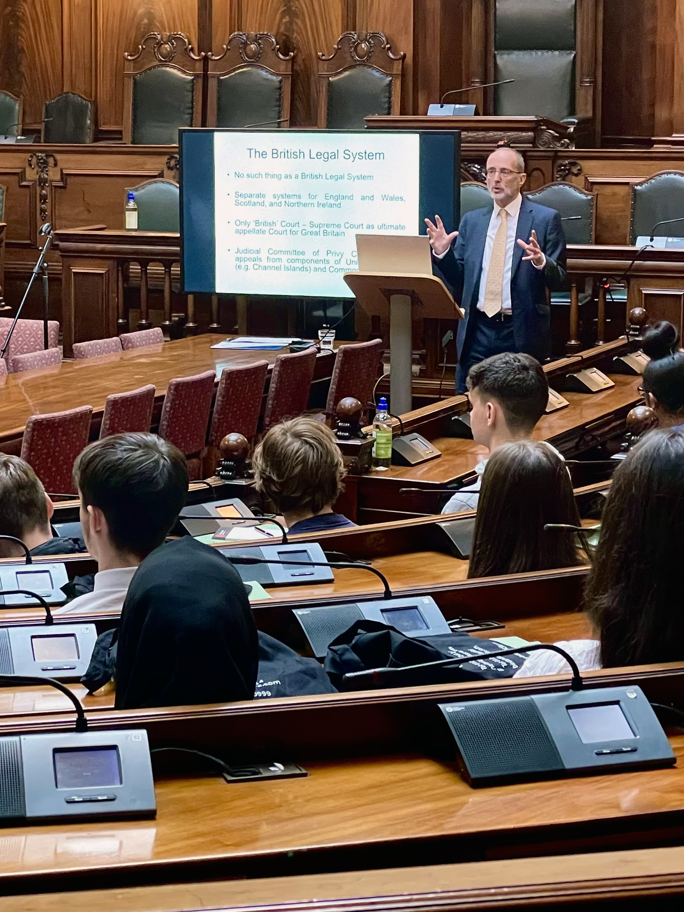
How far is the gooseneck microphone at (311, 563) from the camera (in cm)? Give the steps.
Opposite edges: (226, 556), (392, 594)
Real span across the line of sight ≈ 32.0 cm
Span in the image = √((392 − 226)² + (594 − 556)²) = 170 px
Focal length ≈ 1530 px
Depth = focal length × real span / span in the image = 1530 × 32.0 / 170 = 288.0 cm
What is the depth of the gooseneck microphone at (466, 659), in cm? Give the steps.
Opposite edges: (345, 674), (582, 682)
Real span across the line of sight ≈ 32.4 cm
Span in the image = √((582 − 345)² + (682 − 674)²) = 237 px
Depth = focal length × real span / span in the image = 1530 × 32.4 / 237 = 209.2 cm
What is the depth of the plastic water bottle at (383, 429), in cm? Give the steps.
Opposite edges: (382, 396), (381, 470)
Real span across the line of sight ≈ 21.4 cm
Span in the image = √((382 − 381)² + (470 − 396)²) = 74 px
Depth = focal length × real span / span in the image = 1530 × 21.4 / 74 = 442.5 cm
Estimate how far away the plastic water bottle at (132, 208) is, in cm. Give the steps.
Opposite edges: (130, 190), (131, 231)
Real span across the line of sight ≈ 23.9 cm
Span in the image = √((131 − 130)² + (231 − 190)²) = 41 px
Depth = focal length × real span / span in the image = 1530 × 23.9 / 41 = 891.9 cm
